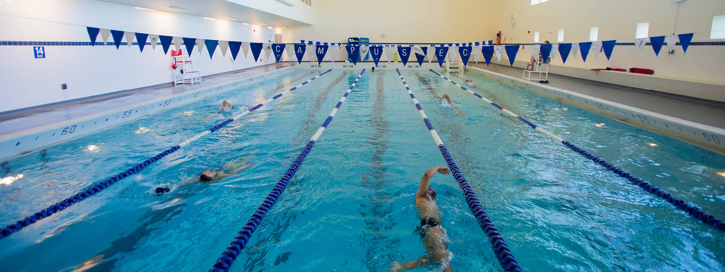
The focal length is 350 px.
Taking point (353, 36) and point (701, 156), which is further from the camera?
point (353, 36)

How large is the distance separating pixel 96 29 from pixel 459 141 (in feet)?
21.1

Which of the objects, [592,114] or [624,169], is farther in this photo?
[592,114]

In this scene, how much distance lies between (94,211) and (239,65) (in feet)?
42.0

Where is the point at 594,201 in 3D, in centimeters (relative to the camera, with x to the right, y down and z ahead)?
(199, 56, 298)

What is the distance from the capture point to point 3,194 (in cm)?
311

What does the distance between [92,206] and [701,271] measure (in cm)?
443

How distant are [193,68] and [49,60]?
15.9ft

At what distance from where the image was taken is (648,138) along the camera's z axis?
4820mm

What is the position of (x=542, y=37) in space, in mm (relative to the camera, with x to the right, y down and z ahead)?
(7380, -4038, 14281)

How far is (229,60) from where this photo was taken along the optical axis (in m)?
13.7

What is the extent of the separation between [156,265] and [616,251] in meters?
2.96

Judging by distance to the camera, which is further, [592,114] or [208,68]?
[208,68]

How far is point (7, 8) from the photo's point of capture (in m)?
5.41

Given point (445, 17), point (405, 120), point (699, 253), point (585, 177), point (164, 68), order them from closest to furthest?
point (699, 253), point (585, 177), point (405, 120), point (164, 68), point (445, 17)

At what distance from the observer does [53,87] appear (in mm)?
6312

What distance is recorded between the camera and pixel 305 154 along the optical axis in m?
4.18

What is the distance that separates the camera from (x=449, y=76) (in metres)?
13.7

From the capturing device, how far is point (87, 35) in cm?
702

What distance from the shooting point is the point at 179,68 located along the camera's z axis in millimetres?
9891

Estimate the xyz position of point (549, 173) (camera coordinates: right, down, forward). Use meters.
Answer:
(1.95, 0.39, 3.62)

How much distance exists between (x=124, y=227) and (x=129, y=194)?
2.26 ft

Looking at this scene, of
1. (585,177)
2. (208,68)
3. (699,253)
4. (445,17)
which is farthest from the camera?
(445,17)
